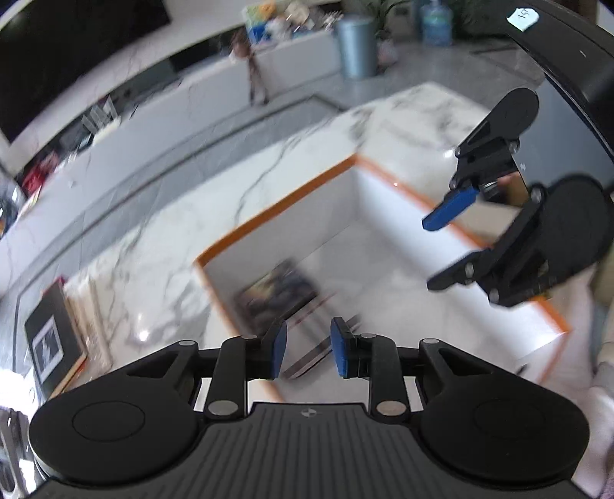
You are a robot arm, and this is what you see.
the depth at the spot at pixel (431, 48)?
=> 169.7 centimetres
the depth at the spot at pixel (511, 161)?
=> 12.0 centimetres
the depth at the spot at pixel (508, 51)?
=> 164.4 centimetres
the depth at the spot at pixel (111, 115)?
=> 121.8 centimetres
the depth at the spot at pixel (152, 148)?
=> 135.7 centimetres
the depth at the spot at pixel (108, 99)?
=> 116.7 centimetres
